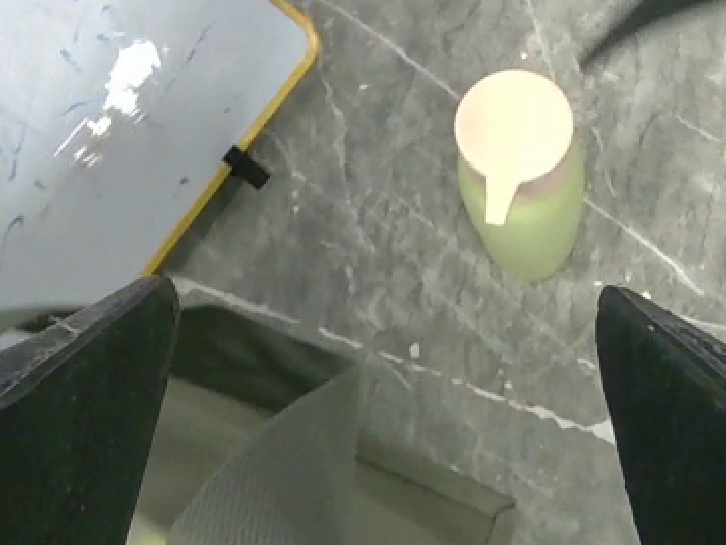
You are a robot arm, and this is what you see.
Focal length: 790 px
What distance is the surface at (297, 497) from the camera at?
21 centimeters

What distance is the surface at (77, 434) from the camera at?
11 centimeters

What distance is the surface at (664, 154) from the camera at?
47 centimeters

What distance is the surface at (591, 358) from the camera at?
47 centimeters

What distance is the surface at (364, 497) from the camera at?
41 centimeters

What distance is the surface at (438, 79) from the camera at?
51 centimeters

